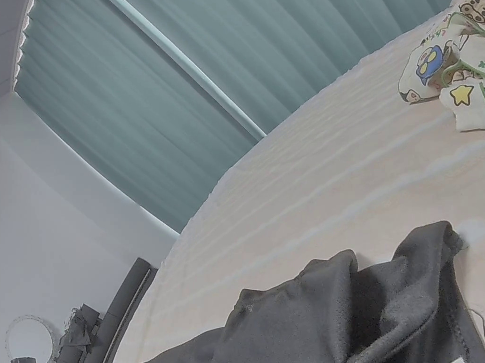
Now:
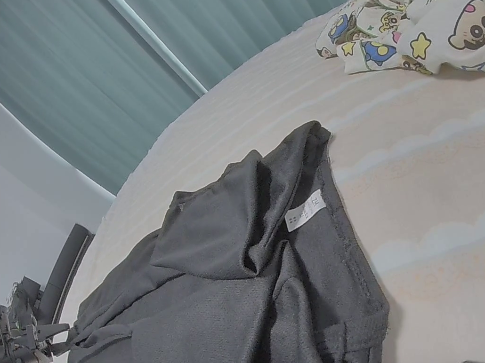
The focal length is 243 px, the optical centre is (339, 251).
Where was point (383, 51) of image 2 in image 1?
out of view
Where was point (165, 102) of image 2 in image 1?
[225, 145]
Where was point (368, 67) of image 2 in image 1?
out of view
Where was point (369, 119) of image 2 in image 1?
out of view
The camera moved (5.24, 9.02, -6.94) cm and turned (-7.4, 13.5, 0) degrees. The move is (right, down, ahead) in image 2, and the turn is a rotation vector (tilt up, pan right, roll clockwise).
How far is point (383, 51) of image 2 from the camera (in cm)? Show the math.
Match in image 1: out of view, so can't triangulate
Depth ≈ 21.2 cm
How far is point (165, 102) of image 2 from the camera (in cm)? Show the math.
Match in image 1: (225, 145)
Lens distortion: too large to triangulate
Depth ≈ 133.0 cm
